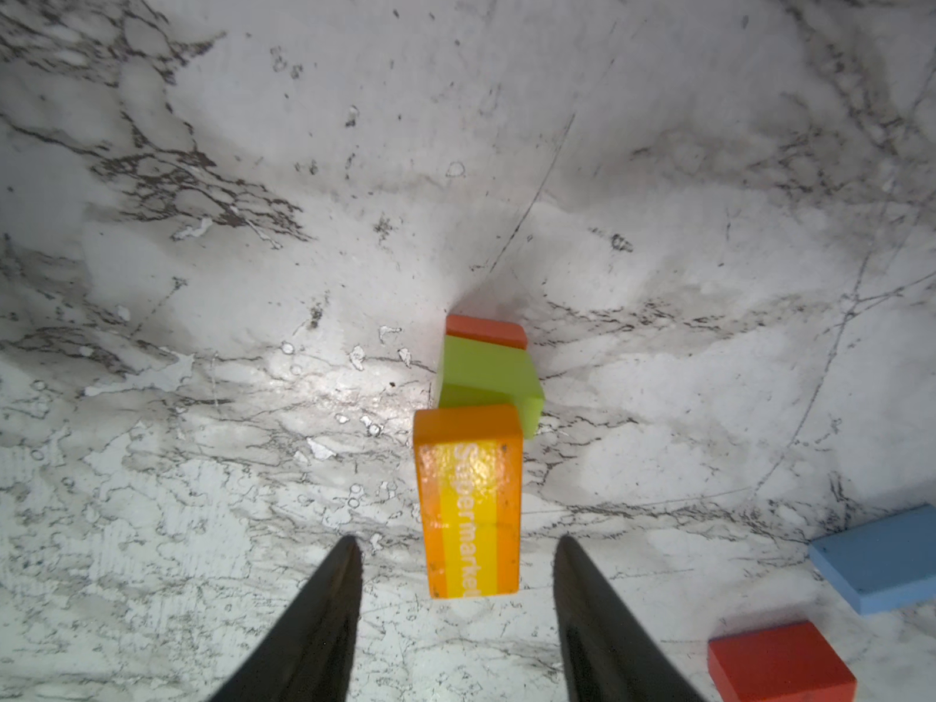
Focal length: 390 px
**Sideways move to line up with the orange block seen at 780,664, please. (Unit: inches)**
right by 7.0 inches

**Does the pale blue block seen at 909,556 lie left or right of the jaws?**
right

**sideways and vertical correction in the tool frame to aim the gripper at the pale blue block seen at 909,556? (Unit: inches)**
right by 8.3 inches; down by 3.2 inches

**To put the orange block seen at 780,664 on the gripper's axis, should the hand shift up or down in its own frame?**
down

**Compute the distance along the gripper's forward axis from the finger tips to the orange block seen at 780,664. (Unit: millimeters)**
54 millimeters

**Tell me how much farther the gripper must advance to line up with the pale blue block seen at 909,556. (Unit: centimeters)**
5.7 centimeters

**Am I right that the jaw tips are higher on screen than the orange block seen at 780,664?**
yes

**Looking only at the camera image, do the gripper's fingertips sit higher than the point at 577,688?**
yes

